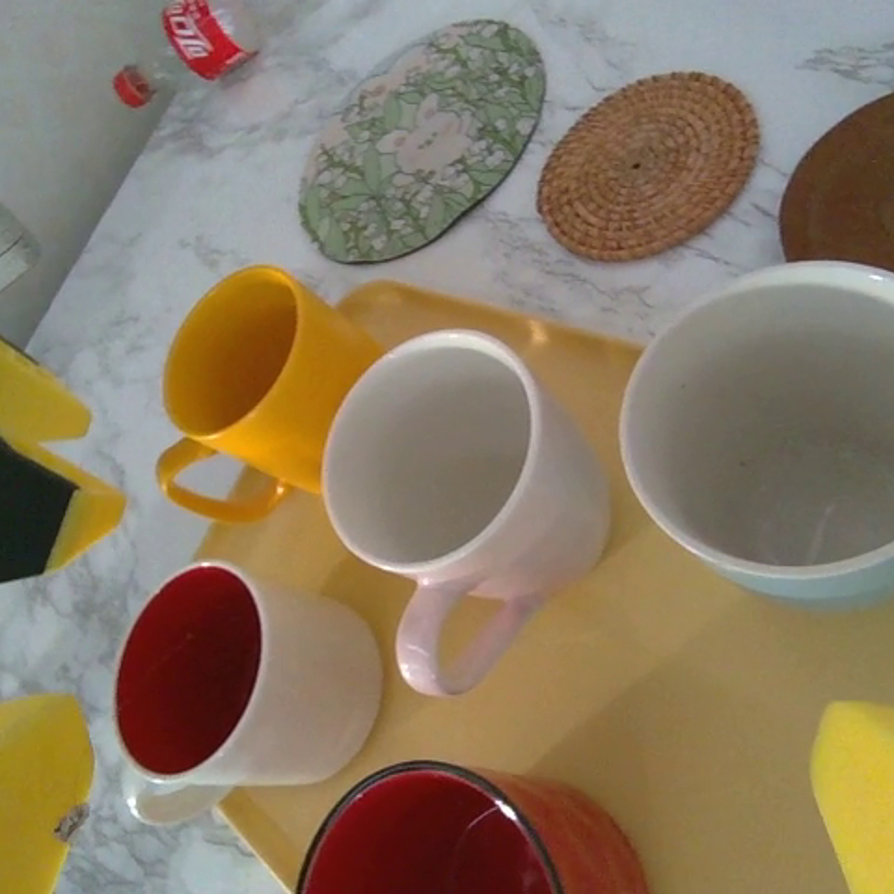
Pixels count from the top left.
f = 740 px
**Question:** If the robot grabbed the yellow cup when it meant to grab the red mug near (429, 827), did it err to the right or left?
**Answer:** left

**Question:** If you slide a sheet of paper down over the printed photo from its top edge, which of the yellow cup or the red mug near (429, 827) gets hidden first?
**Answer:** the yellow cup

**Question:** In a frame centered on the white mug near (466, 485) with image x pointing right, is the x coordinate of the yellow cup negative or positive?
**Answer:** negative

**Question:** With y measured upward from the image's bottom edge, which of the red mug near (429, 827) or the yellow cup comes first when sorting by y descending?
**Answer:** the yellow cup

